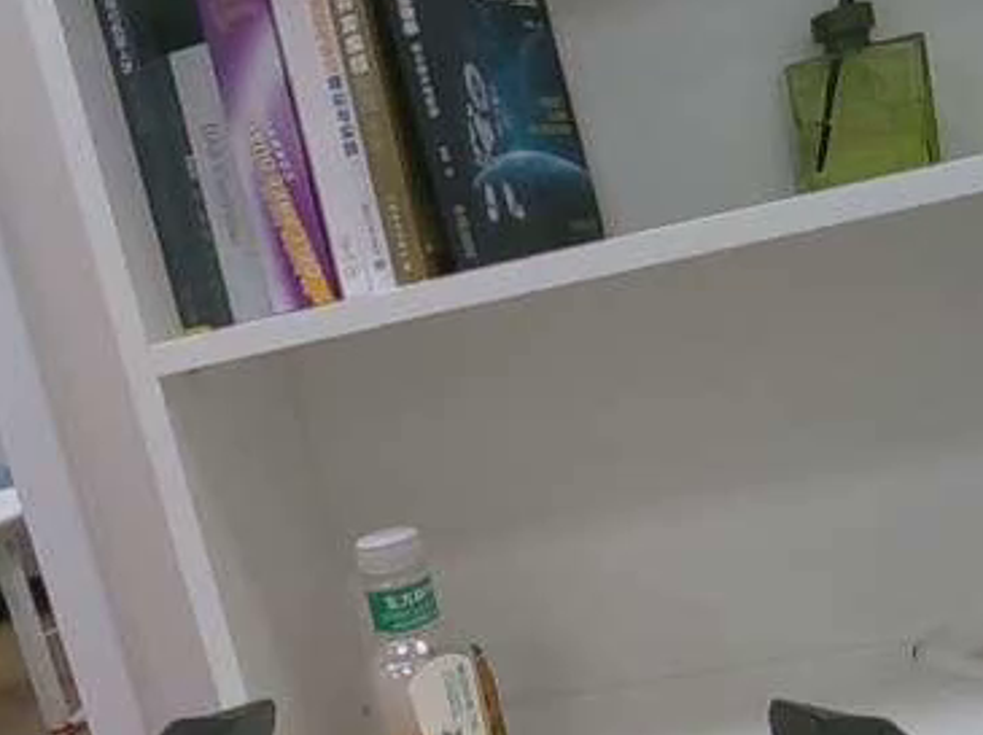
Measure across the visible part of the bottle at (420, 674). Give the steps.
Physical span ≈ 5.8 cm
Edges: (374, 686), (471, 662)
Apparent span = √((471 - 374)² + (686 - 662)²) = 100 px
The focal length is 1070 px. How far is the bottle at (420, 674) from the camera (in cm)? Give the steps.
Depth = focal length × physical span / apparent span = 1070 × 5.8 / 100 = 62.1 cm
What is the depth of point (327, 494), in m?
0.828
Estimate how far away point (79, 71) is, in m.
0.565
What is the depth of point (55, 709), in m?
3.105
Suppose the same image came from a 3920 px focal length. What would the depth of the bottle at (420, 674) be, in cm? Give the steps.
Depth = focal length × physical span / apparent span = 3920 × 5.8 / 100 = 227.4 cm
